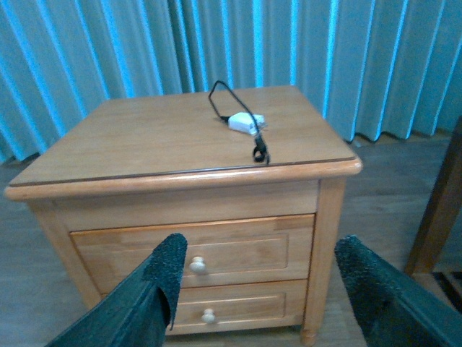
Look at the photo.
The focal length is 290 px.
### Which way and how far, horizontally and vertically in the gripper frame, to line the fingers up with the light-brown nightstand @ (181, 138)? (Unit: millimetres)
left: 90 and down: 108

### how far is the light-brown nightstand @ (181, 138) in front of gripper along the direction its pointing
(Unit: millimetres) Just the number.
357

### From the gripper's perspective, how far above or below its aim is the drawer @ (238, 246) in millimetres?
down: 251

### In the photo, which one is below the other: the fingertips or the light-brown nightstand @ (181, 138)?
the fingertips

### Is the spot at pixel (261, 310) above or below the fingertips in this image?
below

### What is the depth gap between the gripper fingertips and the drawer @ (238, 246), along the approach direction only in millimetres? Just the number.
261

